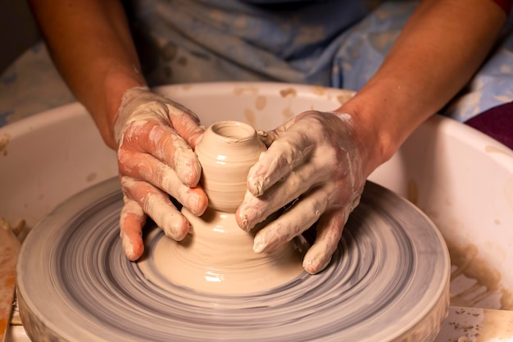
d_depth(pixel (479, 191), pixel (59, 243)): 17.1 centimetres.
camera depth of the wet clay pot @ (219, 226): 84.5 centimetres.
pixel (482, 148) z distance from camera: 106.3 centimetres.
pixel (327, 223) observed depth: 88.0 centimetres.
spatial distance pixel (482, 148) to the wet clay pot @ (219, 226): 35.4 centimetres.
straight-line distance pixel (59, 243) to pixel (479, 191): 45.1 centimetres.
